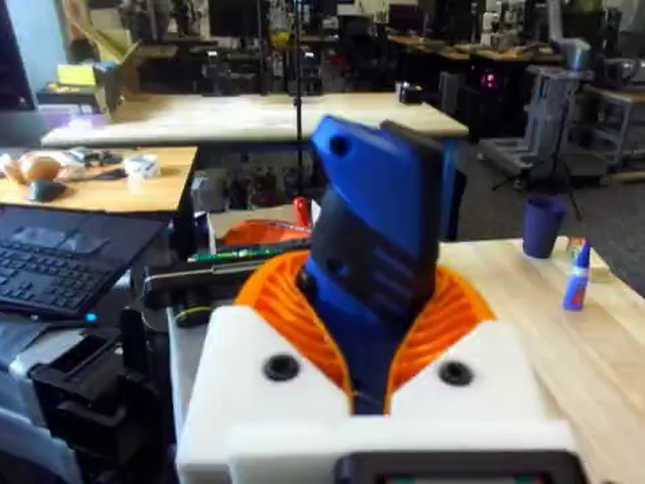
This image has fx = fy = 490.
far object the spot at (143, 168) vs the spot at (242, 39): the spot at (242, 39)
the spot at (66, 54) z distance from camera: 2.97 m
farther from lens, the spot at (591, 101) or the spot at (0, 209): the spot at (591, 101)
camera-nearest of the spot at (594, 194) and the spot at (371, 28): the spot at (594, 194)
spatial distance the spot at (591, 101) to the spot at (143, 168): 4.16 m
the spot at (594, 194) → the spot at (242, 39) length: 3.53 m
